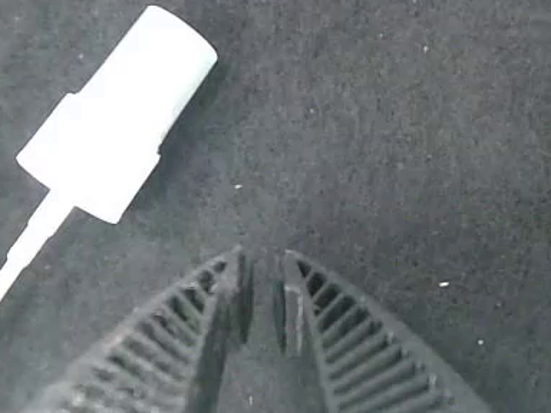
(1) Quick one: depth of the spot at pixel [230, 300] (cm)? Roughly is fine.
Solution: 12 cm.
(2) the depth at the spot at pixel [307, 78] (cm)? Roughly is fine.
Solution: About 15 cm from the camera.
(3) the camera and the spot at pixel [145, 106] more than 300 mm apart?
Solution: no
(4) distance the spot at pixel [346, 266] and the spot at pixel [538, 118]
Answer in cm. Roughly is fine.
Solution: Somewhere around 5 cm.
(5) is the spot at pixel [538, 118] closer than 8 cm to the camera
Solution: no
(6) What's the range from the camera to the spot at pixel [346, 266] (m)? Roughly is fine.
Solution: Somewhere near 0.14 m.
